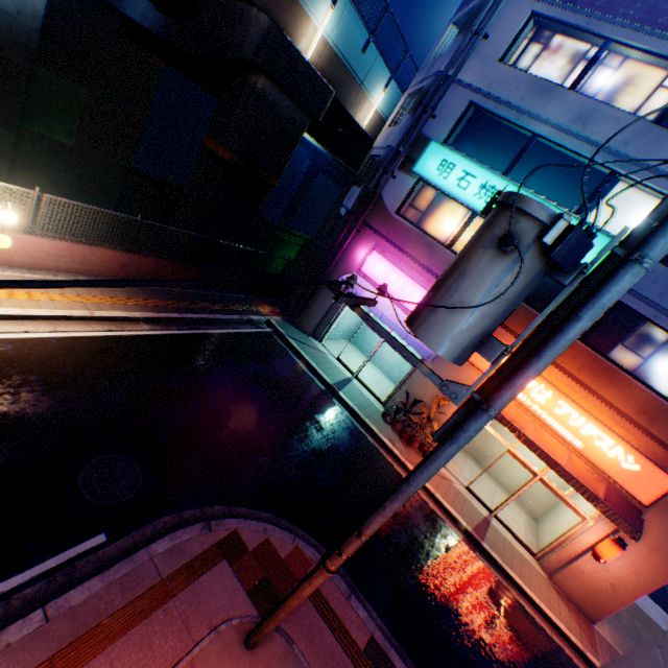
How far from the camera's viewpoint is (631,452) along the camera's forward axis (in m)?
10.3

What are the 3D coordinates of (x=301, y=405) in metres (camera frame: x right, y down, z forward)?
(-1.15, 2.50, 11.67)

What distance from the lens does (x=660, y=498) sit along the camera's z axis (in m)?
10.0

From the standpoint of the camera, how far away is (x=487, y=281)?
312 centimetres

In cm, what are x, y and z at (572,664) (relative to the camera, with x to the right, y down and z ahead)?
(658, 912, 922)

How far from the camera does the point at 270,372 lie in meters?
12.3

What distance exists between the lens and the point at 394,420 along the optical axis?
13750mm

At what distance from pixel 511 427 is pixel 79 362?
12776 millimetres

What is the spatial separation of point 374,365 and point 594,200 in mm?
11293

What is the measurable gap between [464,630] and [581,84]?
54.4 ft

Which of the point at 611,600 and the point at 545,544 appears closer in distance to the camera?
the point at 611,600

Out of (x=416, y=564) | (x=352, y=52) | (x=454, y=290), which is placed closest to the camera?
(x=454, y=290)

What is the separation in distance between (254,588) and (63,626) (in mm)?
2770

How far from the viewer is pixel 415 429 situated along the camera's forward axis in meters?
13.3

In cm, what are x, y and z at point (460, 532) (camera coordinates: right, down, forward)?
(419, 657, 1103)

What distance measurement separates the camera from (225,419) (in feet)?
30.1

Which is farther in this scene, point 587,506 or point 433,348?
point 587,506

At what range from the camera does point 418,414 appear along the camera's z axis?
13.8 metres

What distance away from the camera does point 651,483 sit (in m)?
10.1

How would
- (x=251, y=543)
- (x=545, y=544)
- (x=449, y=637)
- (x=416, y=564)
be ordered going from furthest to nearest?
(x=545, y=544) → (x=416, y=564) → (x=449, y=637) → (x=251, y=543)

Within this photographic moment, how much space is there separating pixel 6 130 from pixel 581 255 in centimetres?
2238

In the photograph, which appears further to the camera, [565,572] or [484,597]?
[565,572]

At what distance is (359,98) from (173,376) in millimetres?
15227
